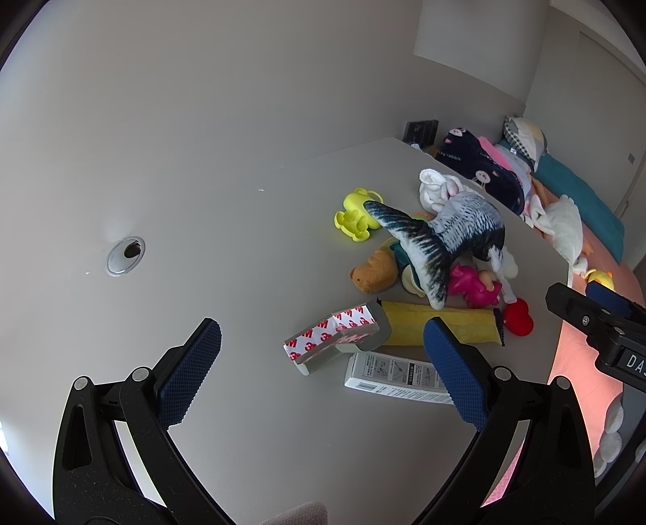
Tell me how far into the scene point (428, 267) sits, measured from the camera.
6.8 inches.

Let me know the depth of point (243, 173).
13.4 inches.

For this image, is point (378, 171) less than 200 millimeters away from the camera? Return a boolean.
False

